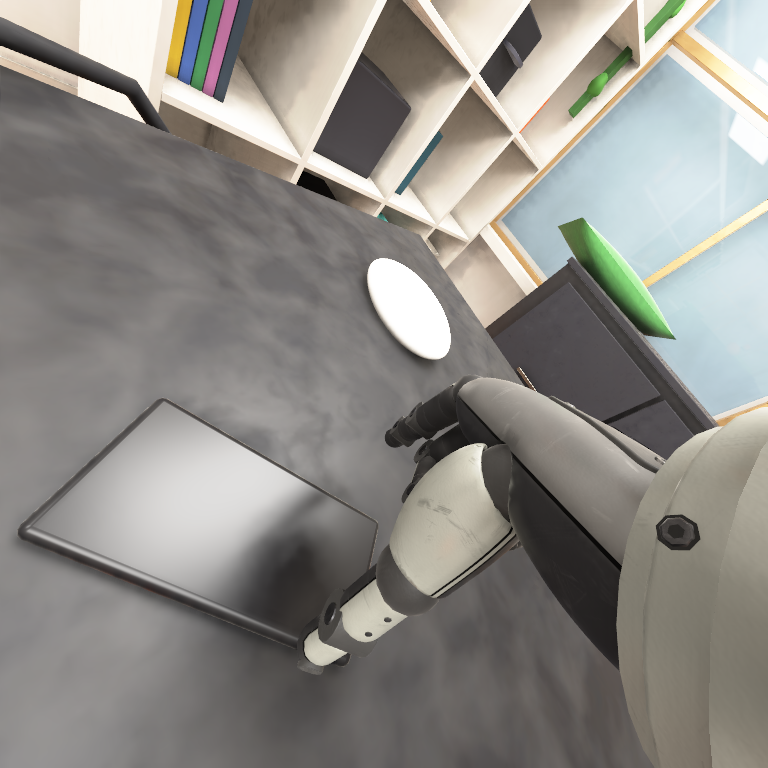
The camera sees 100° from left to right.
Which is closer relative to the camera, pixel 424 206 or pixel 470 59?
pixel 470 59

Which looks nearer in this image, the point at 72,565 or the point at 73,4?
the point at 72,565

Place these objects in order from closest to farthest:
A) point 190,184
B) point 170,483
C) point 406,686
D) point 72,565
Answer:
1. point 72,565
2. point 170,483
3. point 406,686
4. point 190,184

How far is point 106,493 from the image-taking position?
12.4cm

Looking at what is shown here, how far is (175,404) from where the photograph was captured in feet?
0.519

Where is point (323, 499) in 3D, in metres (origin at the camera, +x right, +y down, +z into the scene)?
(-0.034, 0.065, 0.179)

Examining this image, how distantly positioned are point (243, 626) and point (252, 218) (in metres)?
0.305

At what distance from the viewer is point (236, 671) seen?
12.6 centimetres

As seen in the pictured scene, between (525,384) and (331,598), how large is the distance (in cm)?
153.7

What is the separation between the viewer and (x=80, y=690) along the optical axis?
0.333 feet

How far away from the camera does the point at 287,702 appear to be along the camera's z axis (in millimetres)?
130

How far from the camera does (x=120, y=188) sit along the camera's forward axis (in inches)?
8.56

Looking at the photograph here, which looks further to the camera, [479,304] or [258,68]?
[479,304]

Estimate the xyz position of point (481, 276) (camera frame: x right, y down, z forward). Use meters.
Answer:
(0.645, -0.711, 2.113)

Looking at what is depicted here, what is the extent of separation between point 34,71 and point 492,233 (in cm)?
198.2

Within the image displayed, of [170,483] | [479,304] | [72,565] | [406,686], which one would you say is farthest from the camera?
[479,304]

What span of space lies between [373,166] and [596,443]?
1.479 meters

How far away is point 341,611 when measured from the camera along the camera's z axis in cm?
9.3

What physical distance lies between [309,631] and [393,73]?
1.677m

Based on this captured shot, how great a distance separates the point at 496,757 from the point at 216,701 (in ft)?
0.512

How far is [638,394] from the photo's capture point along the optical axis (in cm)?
122.2

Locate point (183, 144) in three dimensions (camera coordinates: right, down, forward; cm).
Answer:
(-18.1, -21.6, 28.8)

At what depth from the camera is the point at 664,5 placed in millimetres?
1271
